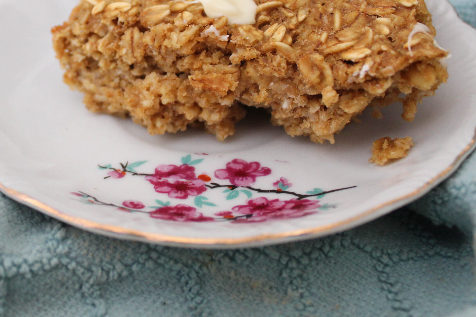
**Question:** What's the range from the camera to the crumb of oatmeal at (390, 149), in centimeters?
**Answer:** 16.7 centimeters

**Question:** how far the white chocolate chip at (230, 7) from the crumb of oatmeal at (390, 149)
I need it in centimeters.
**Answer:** 4.1 centimeters

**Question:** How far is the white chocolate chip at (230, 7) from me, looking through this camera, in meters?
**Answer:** 0.172 meters

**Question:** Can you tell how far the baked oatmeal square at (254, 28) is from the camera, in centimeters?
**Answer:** 17.1 centimeters

